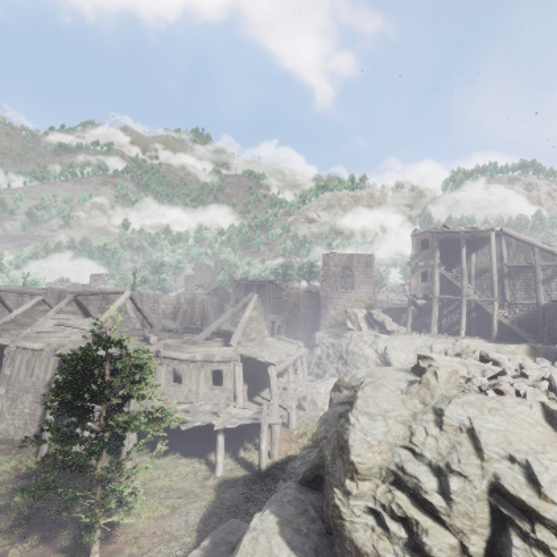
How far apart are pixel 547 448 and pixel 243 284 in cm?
7029

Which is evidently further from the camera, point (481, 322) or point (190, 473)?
point (481, 322)

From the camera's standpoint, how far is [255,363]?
28.1m

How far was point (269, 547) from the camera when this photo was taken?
35.8ft

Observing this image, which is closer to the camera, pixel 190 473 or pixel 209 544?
pixel 209 544

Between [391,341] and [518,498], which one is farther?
[391,341]

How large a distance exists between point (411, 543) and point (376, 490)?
109 cm

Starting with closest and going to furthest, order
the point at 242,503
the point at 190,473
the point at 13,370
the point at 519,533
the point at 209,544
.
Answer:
the point at 519,533 < the point at 209,544 < the point at 242,503 < the point at 190,473 < the point at 13,370

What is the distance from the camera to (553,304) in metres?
30.1

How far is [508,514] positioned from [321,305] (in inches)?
1644

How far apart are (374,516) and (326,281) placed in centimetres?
4074

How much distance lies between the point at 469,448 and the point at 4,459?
24.3 m

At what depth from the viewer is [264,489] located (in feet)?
65.4

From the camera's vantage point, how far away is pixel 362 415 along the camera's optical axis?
398 inches

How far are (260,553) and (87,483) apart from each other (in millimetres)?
13318

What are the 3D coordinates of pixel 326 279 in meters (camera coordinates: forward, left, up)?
(49.55, -5.82, -0.04)

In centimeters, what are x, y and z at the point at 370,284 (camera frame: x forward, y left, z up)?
(4789, -1062, -65)

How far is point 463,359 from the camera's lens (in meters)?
12.6

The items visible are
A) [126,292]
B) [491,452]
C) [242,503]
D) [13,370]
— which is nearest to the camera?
[491,452]

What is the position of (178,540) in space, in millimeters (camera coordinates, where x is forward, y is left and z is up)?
(16311, 3477, -9310)

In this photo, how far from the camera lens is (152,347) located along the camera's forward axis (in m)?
24.6

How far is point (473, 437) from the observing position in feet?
29.0

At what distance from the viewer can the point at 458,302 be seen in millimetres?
35053
